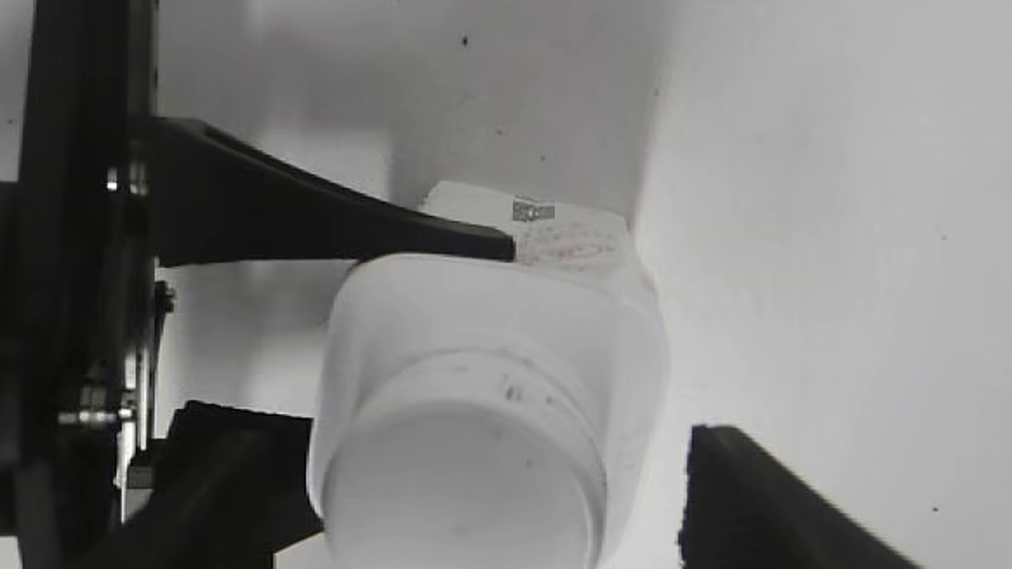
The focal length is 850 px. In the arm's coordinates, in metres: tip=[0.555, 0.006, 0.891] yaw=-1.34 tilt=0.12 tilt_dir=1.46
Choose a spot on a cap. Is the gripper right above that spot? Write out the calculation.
Cap: pixel (459, 529)
Going straight down, the gripper lands at: (481, 493)
Error right in the picture ≈ -0.002 m
Error up in the picture ≈ 0.000 m
Picture right, in the arm's axes = (cos(yaw), sin(yaw)) = (cos(-1.34), sin(-1.34)) = (0.229, -0.973)
Picture up, in the arm's axes = (-sin(yaw), cos(yaw)) = (0.973, 0.229)
Move = error right × picture right + error up × picture up = -0.002 × (0.229, -0.973) + 0.000 × (0.973, 0.229) = (0.000, 0.002) m
Target = tip + move = (0.555, 0.006) + (0.000, 0.002) = (0.555, 0.008) m
Length of the move = √(0.000² + 0.002²) = 0.002 m
Lined up (within 0.02 m)? 0.002 < 0.02, so yes
